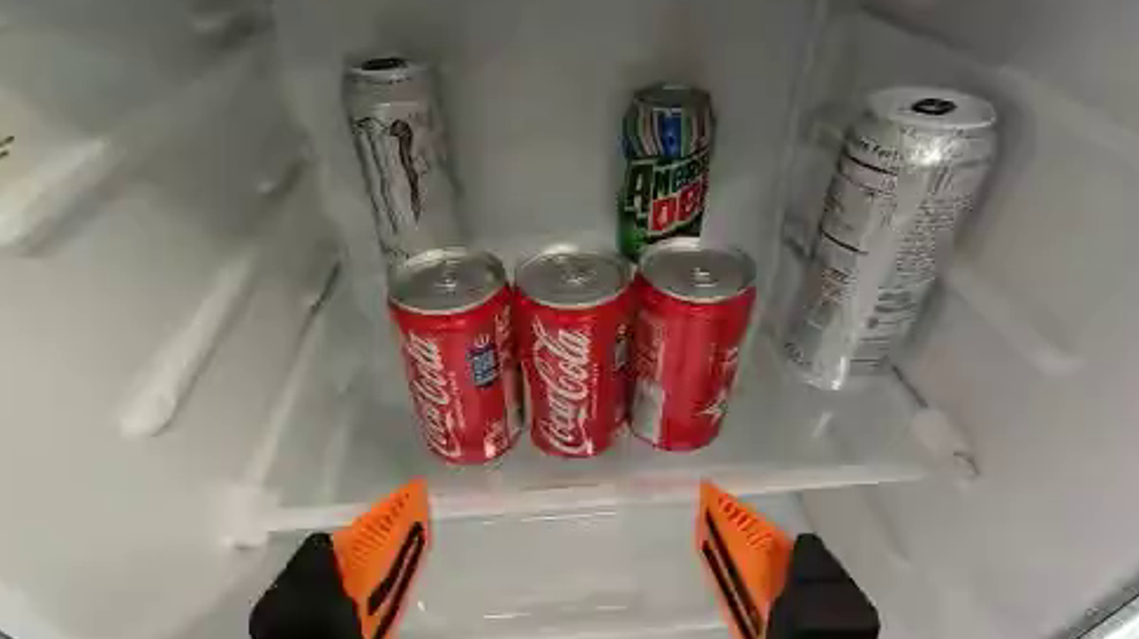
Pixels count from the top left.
(1) Am I right that the tall silver can at (919,151) is wider than 30 millimeters?
Solution: Yes.
(2) Give me the range from the camera to the green can at (668,123). Roughly is fine.
Solution: Depth: 370 millimeters.
(3) depth of the tall silver can at (919,151)
Roughly is fine.
Solution: 245 millimeters from the camera.
